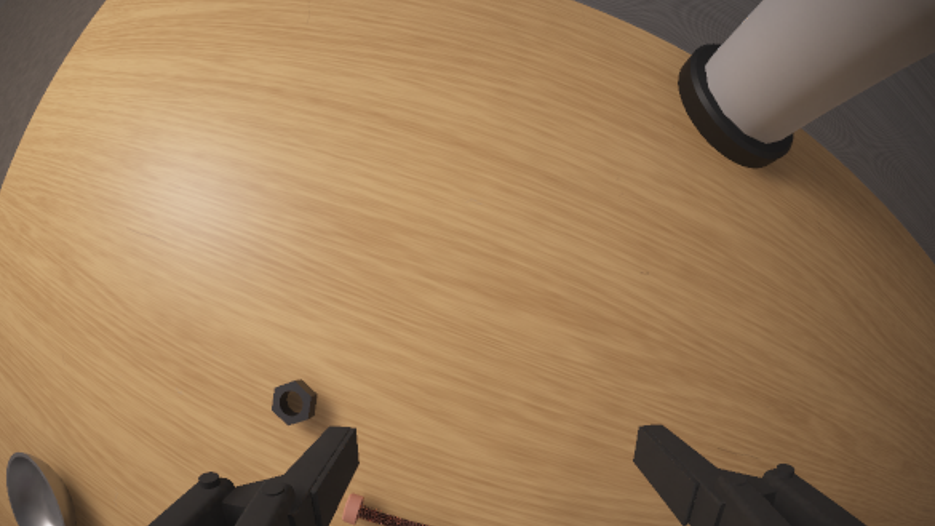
<question>Across and up/down, how far is the bowl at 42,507 from where the TCP is pointing?</question>
<answer>32.8 cm left; 11.4 cm down</answer>
<question>From the wrist cam's point of view, where is the bolt relative to the gripper's aim, horizontally and vertically?</question>
<answer>5.4 cm left; 6.7 cm down</answer>
<question>What left-right shift would put the TCP in line with the nut?</question>
<answer>9.8 cm left</answer>
<question>How far would my fingertips travel in a straight line to get to the surface at 844,255?</question>
<answer>about 30.6 cm</answer>
